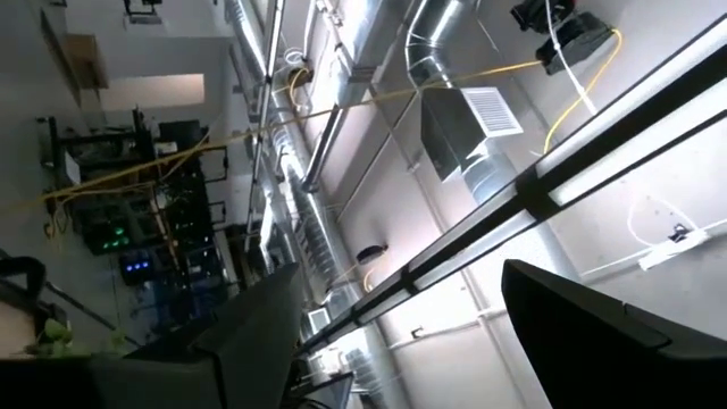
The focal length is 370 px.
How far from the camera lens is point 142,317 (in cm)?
387.6

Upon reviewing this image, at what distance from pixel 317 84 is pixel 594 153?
10.172 feet

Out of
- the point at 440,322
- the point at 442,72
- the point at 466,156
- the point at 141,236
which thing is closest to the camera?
the point at 466,156

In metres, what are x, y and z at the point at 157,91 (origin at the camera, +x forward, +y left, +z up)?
(4.007, 2.298, 1.281)

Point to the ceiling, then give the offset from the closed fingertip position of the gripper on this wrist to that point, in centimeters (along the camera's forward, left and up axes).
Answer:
(420, 342), offset (298.5, -44.8, -111.4)

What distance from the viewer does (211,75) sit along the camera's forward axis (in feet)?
14.21

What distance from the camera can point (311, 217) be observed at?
3.98 metres

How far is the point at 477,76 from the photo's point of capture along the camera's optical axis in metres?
2.32

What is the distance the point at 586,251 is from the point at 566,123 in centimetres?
67.6

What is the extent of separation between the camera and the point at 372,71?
294.8 centimetres

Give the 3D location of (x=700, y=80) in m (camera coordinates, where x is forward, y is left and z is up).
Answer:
(0.865, -0.793, 0.304)

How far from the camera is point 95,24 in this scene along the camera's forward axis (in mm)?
3635

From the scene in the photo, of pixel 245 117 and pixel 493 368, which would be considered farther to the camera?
pixel 245 117

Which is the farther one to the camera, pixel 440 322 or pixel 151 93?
pixel 151 93

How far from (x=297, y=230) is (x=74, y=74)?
263.4 cm

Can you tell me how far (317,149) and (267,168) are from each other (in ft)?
3.84

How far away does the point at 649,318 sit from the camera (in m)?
0.07

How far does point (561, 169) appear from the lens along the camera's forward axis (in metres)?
1.23
